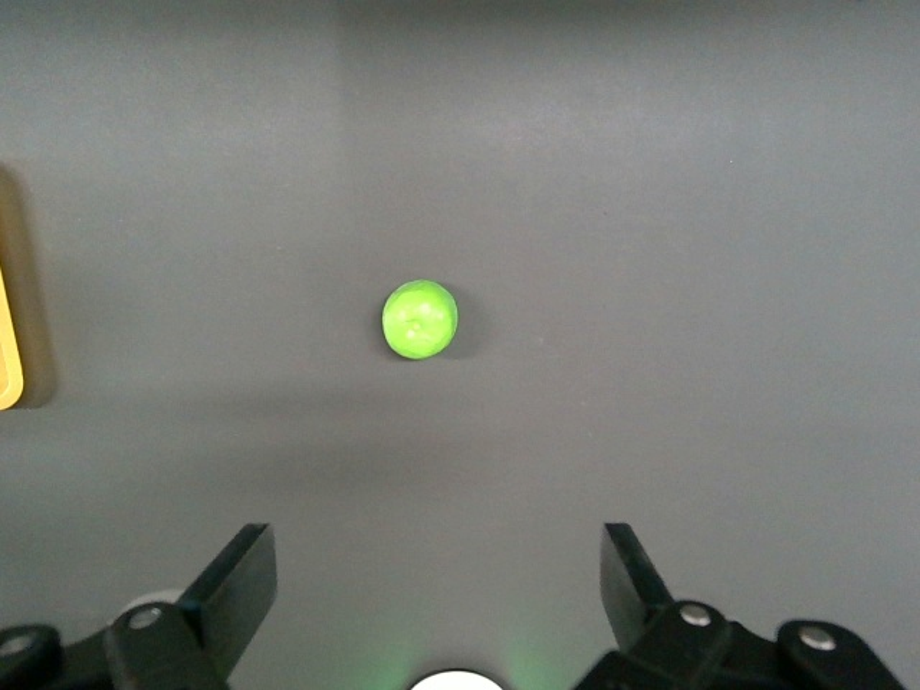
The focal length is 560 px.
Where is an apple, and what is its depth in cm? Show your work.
Position in the image: (420, 321)
Edges: (419, 281), (419, 360)
Size in pixels = 360 - 281 = 79 px
True size ≈ 7.7 cm
Depth = focal length * true size / size in pixels = 560 * 7.7 / 79 = 54.6 cm
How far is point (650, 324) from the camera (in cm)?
59.5
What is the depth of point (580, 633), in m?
0.684
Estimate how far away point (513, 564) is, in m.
0.662
